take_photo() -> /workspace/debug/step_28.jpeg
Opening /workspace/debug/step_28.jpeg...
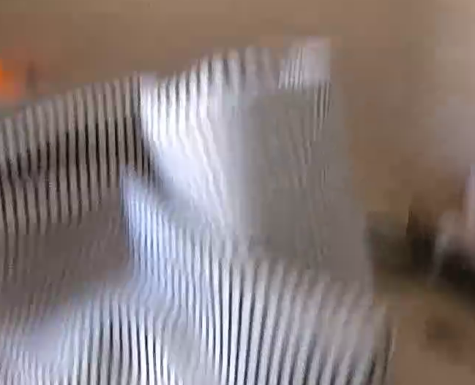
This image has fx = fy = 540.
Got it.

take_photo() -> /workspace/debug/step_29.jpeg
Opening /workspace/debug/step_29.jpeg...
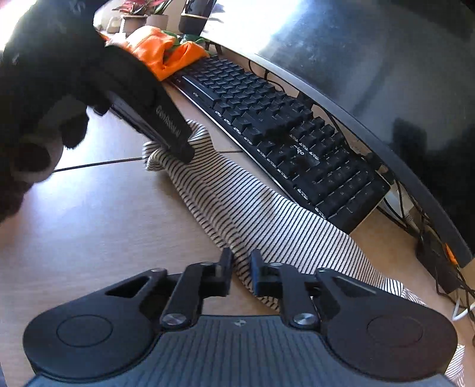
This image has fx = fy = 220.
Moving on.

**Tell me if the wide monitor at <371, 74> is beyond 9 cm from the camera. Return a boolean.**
true

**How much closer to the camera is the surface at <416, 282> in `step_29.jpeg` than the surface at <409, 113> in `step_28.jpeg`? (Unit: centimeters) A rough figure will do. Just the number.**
11

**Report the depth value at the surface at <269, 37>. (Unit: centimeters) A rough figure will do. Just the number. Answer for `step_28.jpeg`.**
31

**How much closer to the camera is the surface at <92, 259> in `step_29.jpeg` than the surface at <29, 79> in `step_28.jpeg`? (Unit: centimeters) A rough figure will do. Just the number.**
24

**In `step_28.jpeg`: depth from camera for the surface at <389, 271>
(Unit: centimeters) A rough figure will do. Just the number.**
29

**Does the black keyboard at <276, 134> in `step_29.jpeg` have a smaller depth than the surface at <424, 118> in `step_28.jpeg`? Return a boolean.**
true

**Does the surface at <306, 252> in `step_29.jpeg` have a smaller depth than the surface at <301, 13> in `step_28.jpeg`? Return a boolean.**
true

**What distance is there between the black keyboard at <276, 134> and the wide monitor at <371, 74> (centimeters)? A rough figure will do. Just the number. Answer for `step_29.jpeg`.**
14

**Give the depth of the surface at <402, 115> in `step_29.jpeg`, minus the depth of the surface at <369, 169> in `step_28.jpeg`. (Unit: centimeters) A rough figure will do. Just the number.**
-16

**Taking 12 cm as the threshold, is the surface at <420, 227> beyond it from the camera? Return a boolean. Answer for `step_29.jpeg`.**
true

